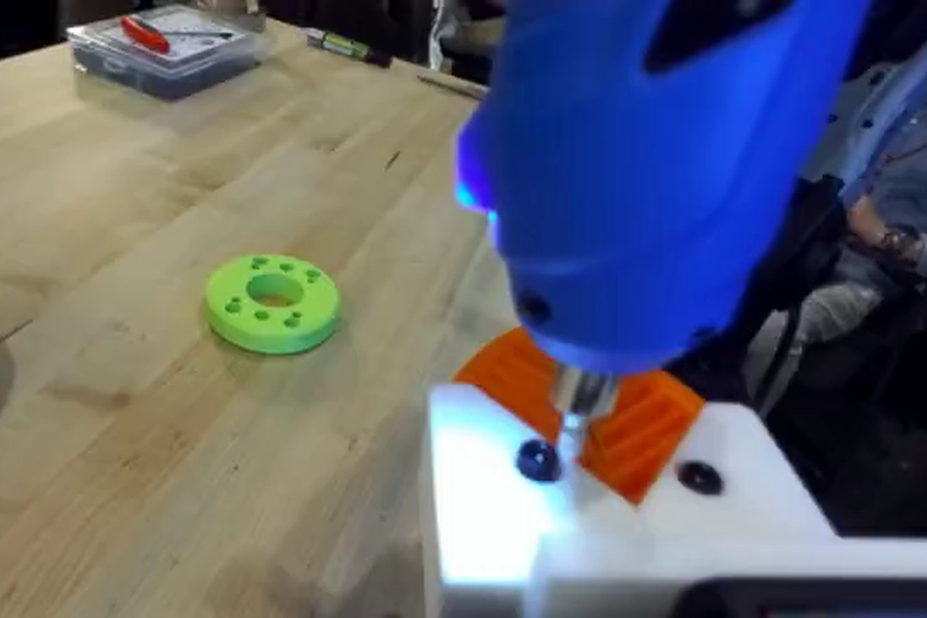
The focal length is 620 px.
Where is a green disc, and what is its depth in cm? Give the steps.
Position in the image: (272, 294)
Opposite edges: (206, 303), (339, 303)
Size in pixels = 339 - 206 = 133 px
Physical size ≈ 8.5 cm
Depth = focal length × physical size / size in pixels = 620 × 8.5 / 133 = 39.6 cm
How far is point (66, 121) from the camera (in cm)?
58.8
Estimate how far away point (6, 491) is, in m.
0.292
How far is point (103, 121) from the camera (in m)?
0.604
